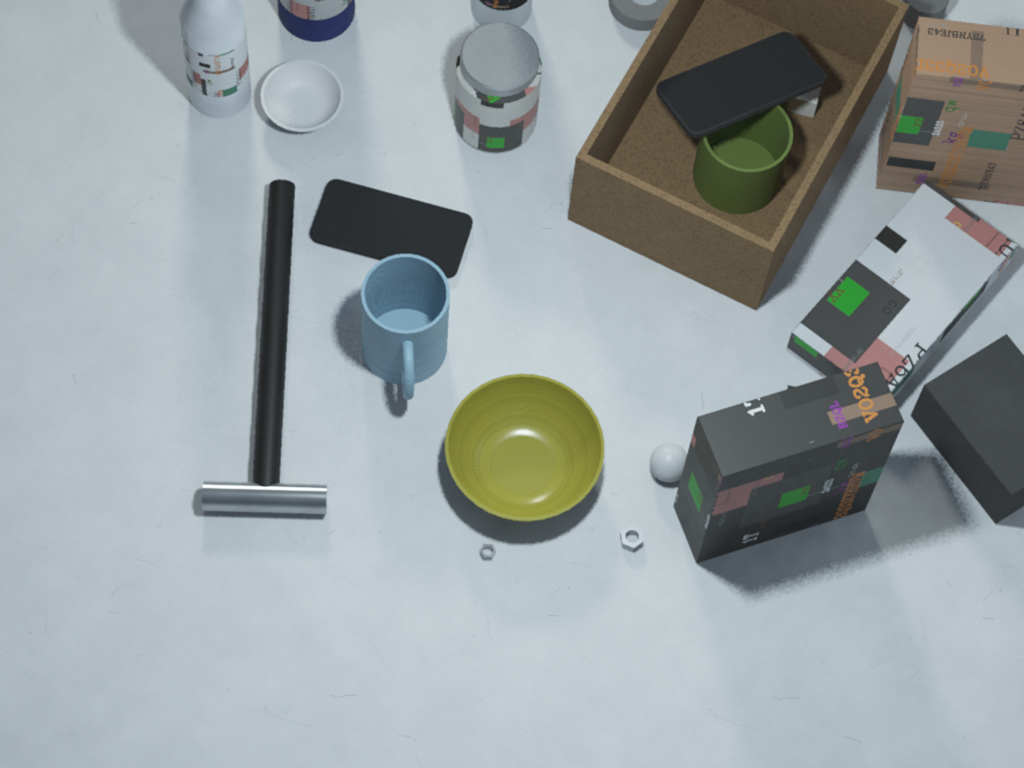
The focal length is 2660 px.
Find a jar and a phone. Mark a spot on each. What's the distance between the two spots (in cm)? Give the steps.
Jar: pixel (497, 87), depth: about 245.3 cm
Phone: pixel (389, 225), depth: about 251.0 cm
Gap in the image plane: about 16.0 cm
Depth gap = 251.0 - 245.3 = 5.7 cm
Total distance = sqrt(gap in the image plane^2 + depth gap^2) = sqrt(16.0^2 + 5.7^2) = 17.0 cm
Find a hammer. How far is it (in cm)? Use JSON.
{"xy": [271, 384], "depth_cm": 241.7}
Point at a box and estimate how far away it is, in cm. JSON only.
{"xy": [786, 461], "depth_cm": 222.7}
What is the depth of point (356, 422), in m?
2.433
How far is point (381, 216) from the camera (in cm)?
251.4
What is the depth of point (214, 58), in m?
2.460
